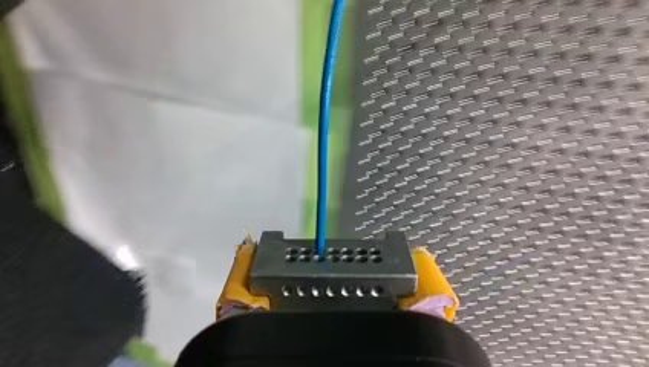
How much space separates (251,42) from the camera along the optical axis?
1.483ft

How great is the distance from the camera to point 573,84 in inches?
14.83

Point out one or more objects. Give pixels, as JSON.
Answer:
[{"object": "blue cable", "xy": [328, 121]}, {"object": "grey connector", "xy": [332, 266]}]

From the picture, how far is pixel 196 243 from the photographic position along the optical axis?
62.8 centimetres

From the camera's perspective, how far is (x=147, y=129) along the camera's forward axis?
55.2cm

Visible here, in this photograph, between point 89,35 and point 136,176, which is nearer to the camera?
point 89,35

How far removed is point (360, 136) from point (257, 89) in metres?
0.117

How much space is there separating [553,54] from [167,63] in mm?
377

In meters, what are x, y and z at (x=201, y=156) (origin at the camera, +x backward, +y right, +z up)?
(-0.544, -0.148, 0.047)

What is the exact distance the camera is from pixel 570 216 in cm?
42.7

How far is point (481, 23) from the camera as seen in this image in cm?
37.7

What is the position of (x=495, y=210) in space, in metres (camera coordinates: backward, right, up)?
(-0.447, 0.163, -0.013)

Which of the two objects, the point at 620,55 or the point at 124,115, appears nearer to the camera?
the point at 620,55

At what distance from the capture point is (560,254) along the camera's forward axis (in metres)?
0.446

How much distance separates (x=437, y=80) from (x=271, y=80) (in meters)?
0.163

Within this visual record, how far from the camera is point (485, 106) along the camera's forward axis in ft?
1.330

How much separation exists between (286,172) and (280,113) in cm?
6.7

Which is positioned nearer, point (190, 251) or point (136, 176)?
point (136, 176)
